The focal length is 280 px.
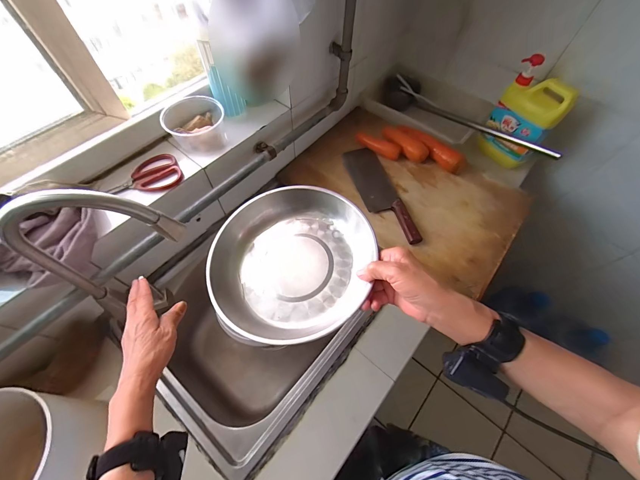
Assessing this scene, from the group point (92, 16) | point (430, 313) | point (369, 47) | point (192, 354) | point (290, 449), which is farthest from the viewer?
point (369, 47)

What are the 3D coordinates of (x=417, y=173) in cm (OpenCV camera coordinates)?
(26.4, -17.9, 75.9)

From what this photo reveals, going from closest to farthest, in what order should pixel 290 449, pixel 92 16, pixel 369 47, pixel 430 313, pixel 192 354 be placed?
pixel 430 313
pixel 92 16
pixel 290 449
pixel 192 354
pixel 369 47

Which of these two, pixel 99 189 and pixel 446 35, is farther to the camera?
pixel 446 35

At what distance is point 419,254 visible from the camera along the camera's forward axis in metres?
0.641

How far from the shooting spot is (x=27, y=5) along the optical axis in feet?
1.256

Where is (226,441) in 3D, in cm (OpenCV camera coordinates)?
(-16.1, 34.5, 48.3)

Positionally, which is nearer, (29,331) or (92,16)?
(29,331)

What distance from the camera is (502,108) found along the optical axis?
0.725m

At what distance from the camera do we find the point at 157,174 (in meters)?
0.536

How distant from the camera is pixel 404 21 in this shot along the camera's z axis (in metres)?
0.782

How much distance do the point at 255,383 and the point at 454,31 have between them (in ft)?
3.363

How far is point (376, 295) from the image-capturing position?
15.40 inches

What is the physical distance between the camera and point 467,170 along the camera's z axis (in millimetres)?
738

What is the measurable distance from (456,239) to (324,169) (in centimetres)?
37.2

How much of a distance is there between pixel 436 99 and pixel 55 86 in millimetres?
885

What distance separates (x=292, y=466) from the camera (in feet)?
1.936

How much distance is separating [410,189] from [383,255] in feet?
1.349

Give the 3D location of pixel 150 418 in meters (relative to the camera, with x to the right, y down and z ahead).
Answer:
(-0.198, 0.208, 0.329)

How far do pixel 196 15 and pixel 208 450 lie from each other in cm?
79.4

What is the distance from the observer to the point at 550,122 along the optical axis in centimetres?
66.4

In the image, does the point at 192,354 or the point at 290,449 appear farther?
the point at 192,354

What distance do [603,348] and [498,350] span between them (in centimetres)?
101.1
